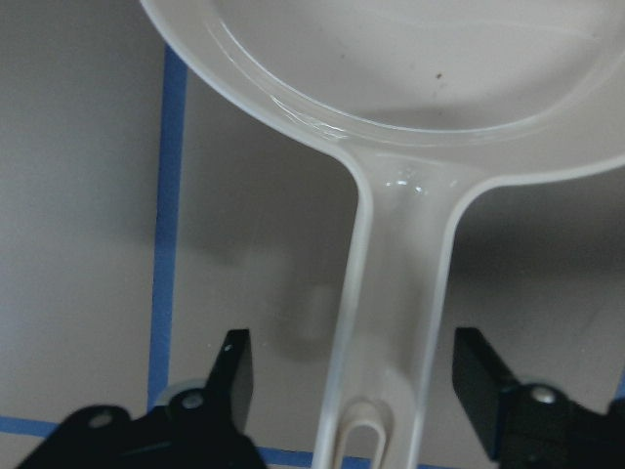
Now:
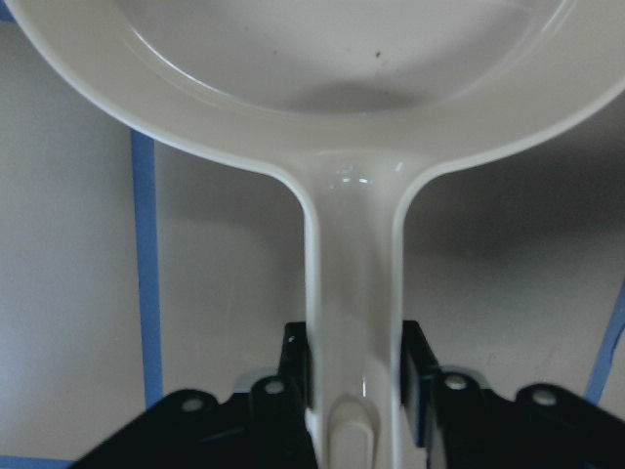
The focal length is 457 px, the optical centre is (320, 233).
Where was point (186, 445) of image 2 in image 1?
on the gripper
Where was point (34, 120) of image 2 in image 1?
[74, 41]
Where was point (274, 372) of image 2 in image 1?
on the gripper
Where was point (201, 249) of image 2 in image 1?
[232, 187]
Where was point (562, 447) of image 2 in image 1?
on the gripper
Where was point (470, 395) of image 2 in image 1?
on the gripper
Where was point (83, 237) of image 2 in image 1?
[111, 169]
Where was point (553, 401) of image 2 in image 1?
on the gripper
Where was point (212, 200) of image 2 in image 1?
[248, 134]
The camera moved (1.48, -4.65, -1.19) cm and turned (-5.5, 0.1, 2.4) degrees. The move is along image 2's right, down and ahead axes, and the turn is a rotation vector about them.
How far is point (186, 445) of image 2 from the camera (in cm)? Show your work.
Match in image 1: it moves with the camera, so can't triangulate
Estimated depth: about 9.5 cm
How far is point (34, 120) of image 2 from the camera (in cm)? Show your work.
Match in image 1: (74, 41)
Lens distortion: small
Without the rotation = (74, 41) rotated by (5.5, -0.1, -2.4) degrees = (53, -2)
Parallax in y = -2 - 120 = -122 px
Pixels from centre = -2 - 233 = -235 px
Depth = (focal length * move down - pixels from centre * move ahead) / parallax = (457 * (-4.65) - (-235) * (-1.19)) / (-122) = (-2125.05 - 279.65) / (-122) = -2404.7 / (-122) = 19.7 cm
